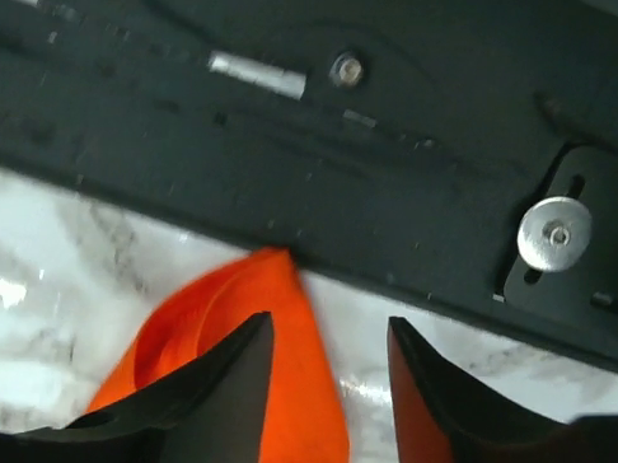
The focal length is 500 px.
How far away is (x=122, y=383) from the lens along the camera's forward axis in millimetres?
205

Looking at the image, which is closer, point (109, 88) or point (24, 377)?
point (109, 88)

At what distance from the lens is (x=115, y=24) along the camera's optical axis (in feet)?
0.62

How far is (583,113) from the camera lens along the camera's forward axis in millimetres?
183

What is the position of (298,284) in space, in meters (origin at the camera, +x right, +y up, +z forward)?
(-0.004, -0.022, 0.206)

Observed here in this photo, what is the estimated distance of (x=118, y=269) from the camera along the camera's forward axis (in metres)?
0.21

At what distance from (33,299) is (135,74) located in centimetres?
10.6

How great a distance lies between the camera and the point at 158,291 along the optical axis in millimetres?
214

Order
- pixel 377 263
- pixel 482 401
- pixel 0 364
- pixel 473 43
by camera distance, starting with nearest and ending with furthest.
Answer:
1. pixel 482 401
2. pixel 473 43
3. pixel 377 263
4. pixel 0 364

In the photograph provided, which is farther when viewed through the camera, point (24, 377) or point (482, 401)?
point (24, 377)

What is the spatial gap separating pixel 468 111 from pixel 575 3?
51 mm

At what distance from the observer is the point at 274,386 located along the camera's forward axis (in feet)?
0.69

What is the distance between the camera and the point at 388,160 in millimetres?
193

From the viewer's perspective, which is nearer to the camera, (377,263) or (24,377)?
(377,263)

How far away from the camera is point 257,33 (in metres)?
0.18

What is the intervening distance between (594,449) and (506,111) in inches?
6.92

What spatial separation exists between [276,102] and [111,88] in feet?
0.20

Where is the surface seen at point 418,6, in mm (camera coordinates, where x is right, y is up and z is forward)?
(39, 79, 178)

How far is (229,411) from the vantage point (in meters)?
0.09

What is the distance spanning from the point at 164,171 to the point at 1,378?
4.93 inches

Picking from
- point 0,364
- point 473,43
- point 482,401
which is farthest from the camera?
point 0,364

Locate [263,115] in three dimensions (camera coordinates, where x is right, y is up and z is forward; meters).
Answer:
(-0.017, 0.044, 0.193)

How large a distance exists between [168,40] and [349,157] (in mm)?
78
